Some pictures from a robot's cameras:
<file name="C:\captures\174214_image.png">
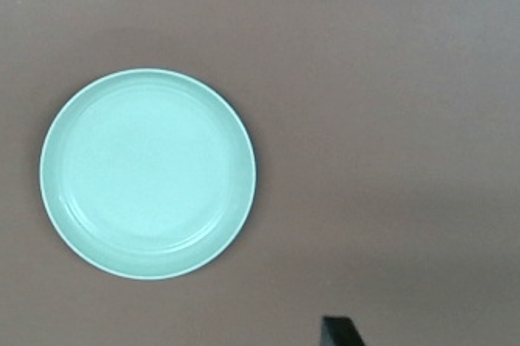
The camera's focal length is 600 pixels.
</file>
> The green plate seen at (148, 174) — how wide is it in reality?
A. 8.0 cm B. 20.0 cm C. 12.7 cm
B
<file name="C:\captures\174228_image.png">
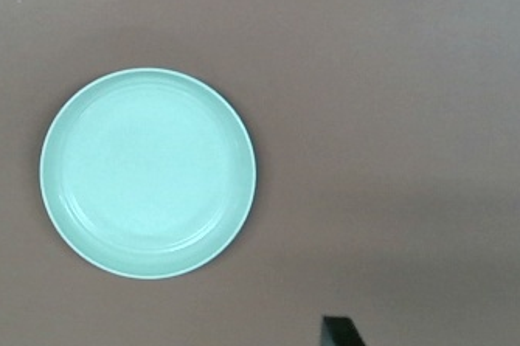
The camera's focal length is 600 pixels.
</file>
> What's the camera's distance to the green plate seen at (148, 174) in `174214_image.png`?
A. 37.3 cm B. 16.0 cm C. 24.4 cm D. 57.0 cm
D
